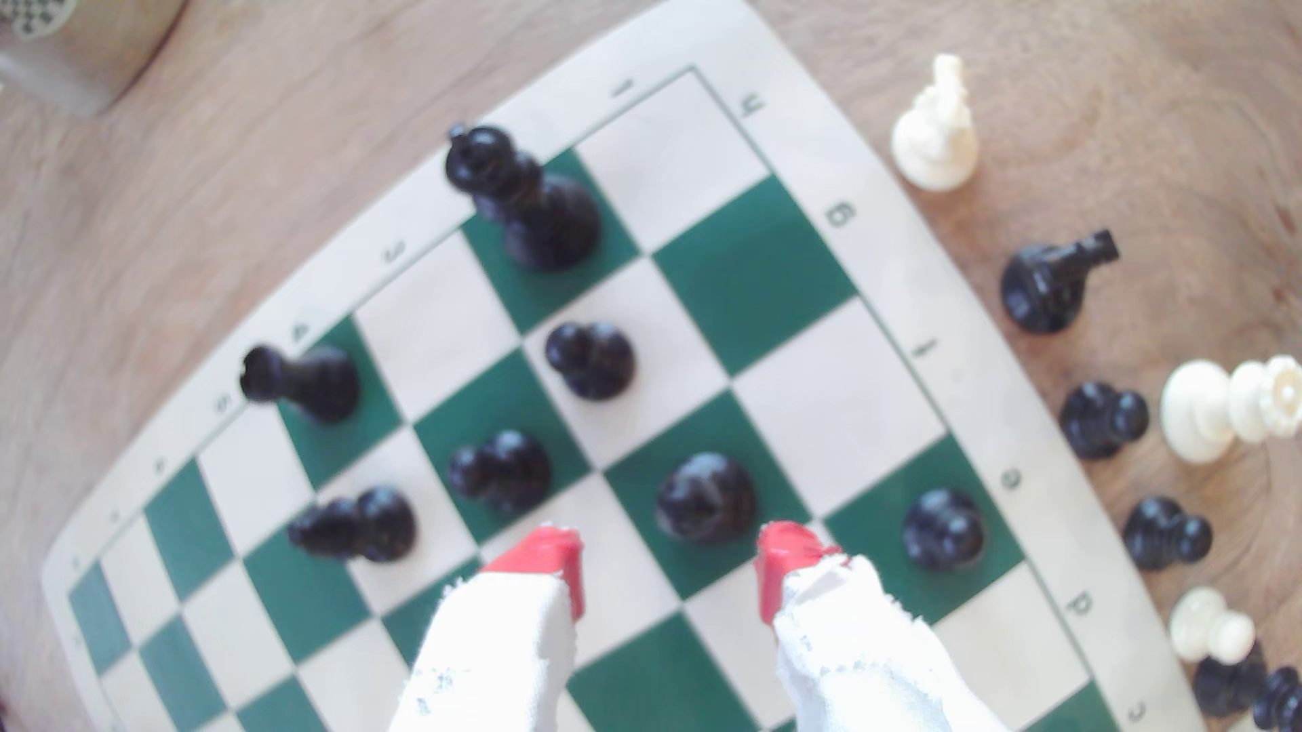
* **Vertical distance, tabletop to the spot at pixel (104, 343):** 0.0 centimetres
